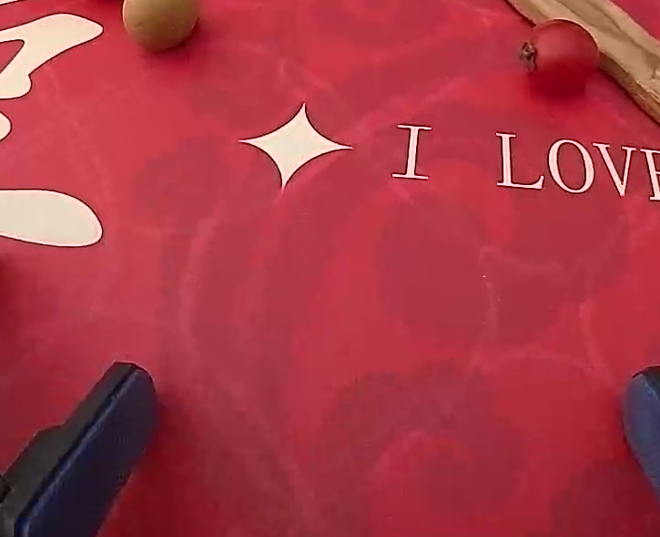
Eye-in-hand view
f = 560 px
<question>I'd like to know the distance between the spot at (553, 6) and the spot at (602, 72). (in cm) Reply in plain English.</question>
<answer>Around 2.7 centimeters, point to point.</answer>
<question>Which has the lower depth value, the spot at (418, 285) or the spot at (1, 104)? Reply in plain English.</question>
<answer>The spot at (418, 285) is closer.</answer>
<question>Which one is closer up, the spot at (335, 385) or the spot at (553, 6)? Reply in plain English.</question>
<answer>The spot at (335, 385), by the look of it.</answer>
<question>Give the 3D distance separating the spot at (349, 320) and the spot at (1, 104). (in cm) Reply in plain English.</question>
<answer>14.6 centimeters</answer>
